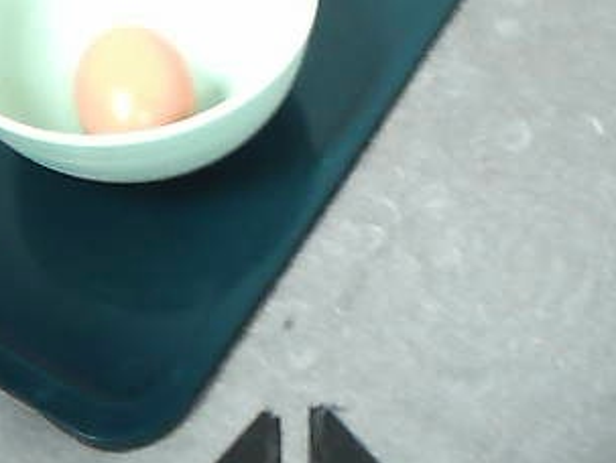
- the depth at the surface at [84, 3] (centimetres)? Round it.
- 35 centimetres.
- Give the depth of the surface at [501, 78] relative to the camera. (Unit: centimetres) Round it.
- 37 centimetres.
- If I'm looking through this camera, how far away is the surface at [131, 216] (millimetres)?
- 333 millimetres.
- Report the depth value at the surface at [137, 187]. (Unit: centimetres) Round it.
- 34 centimetres.
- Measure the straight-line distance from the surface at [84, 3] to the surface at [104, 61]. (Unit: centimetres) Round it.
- 4 centimetres.
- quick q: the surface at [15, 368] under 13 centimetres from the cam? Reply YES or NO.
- NO.
